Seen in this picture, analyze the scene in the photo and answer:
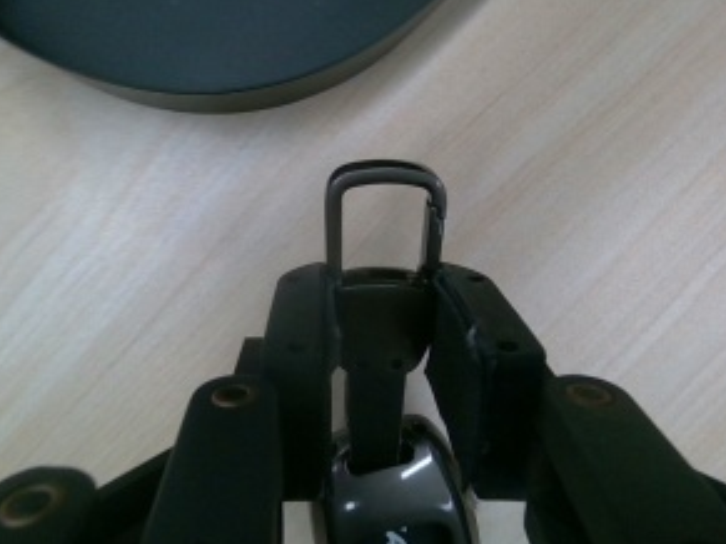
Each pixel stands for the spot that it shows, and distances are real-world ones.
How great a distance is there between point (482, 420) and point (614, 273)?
0.102 metres

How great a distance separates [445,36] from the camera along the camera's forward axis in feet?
0.481

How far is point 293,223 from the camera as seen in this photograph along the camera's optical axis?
0.148m

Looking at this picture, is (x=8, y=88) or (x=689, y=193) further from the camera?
(x=689, y=193)

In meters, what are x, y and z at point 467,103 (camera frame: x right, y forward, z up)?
(0.028, 0.150, 0.046)

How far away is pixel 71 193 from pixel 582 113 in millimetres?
141

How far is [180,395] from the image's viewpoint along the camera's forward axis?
0.150m

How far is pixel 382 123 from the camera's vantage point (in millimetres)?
148

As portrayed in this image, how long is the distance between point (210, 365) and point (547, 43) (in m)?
0.129

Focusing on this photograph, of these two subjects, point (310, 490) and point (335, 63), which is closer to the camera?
point (310, 490)

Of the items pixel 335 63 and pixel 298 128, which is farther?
pixel 298 128

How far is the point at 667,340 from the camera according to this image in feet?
0.549

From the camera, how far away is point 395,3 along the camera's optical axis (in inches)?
5.65

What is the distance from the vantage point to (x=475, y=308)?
0.090 metres

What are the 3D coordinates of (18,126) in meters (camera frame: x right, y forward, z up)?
(-0.089, 0.134, 0.038)

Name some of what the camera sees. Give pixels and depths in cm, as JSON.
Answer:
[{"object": "glossy fob", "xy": [395, 527], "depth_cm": 10.4}, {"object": "tray wall", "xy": [213, 93], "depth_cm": 11.3}]

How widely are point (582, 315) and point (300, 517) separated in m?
0.102

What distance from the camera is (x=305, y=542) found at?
16.0 centimetres
